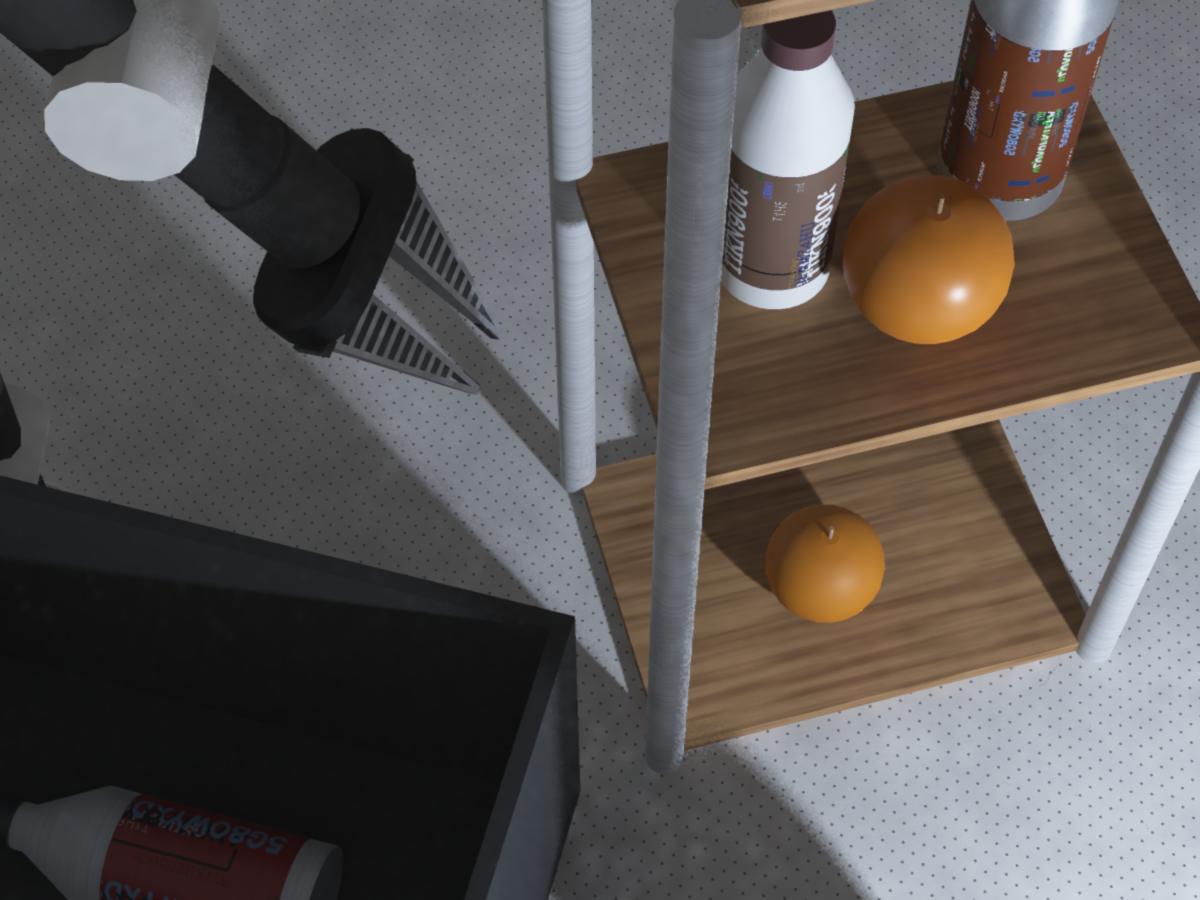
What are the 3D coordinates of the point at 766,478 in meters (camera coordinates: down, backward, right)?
(0.018, -1.262, 0.103)

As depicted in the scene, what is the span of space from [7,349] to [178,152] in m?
0.557

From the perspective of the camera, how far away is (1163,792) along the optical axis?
3.819 feet

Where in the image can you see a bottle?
(786, 164)

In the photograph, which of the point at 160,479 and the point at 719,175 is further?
the point at 160,479

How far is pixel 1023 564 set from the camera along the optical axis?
1230 millimetres

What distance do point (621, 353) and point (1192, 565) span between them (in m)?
0.379

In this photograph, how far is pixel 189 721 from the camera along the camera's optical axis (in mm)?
1186

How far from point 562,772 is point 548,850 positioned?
1.88 inches

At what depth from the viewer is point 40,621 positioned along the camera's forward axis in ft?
3.759

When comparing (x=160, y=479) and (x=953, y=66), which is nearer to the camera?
(x=160, y=479)

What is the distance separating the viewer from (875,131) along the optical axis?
102.0 cm

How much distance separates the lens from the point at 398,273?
53.42 inches

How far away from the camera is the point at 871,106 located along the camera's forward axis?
1028 millimetres

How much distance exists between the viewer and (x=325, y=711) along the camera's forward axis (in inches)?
45.02

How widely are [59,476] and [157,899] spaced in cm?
31.6

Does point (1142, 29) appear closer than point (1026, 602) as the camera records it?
No

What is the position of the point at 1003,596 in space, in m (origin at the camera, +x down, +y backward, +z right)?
(0.087, -1.219, 0.240)
